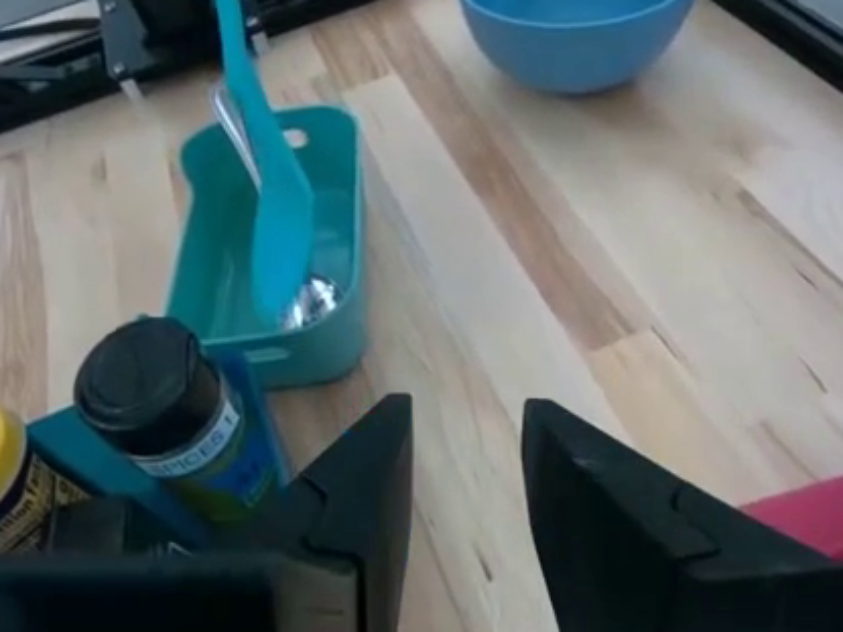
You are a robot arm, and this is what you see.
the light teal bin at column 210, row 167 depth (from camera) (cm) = 37.8
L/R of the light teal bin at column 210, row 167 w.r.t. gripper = left
